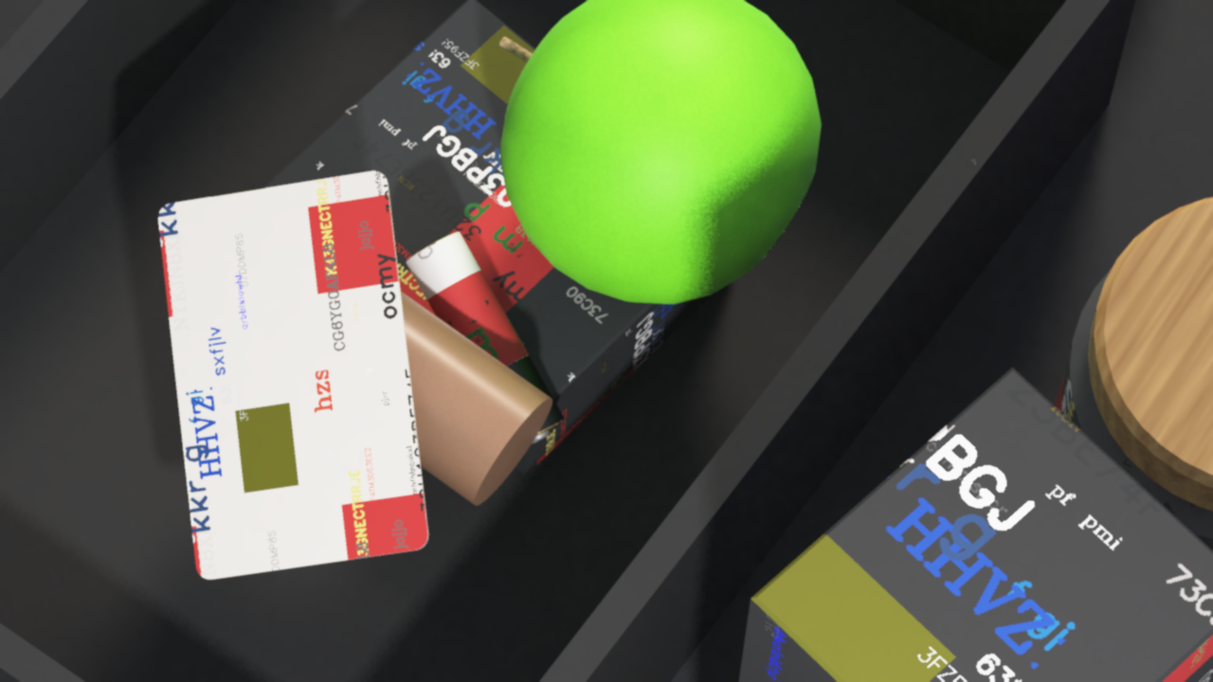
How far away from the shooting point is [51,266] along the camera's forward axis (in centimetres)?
115.7

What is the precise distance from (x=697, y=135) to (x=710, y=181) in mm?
11

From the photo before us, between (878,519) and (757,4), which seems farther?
(757,4)

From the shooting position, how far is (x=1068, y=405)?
107.2cm

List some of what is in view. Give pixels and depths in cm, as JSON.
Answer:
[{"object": "card", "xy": [293, 376], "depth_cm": 107.2}]

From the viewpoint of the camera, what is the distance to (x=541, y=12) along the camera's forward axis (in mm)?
1193

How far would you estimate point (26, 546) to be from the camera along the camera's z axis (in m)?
1.125

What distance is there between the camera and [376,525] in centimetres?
106.4

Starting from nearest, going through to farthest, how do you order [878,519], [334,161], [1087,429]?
[878,519], [1087,429], [334,161]

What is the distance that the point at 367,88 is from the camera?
1.182 meters

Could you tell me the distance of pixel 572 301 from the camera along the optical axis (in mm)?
1124

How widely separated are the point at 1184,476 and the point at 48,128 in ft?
0.935

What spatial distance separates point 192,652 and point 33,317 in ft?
0.315

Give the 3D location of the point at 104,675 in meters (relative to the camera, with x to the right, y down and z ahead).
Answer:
(-0.117, 0.078, 1.111)

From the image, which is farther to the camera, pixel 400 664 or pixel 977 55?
pixel 977 55

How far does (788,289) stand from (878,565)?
25.0 cm

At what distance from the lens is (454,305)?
3.600ft

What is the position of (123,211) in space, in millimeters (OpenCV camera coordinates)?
(-118, -32, 1165)
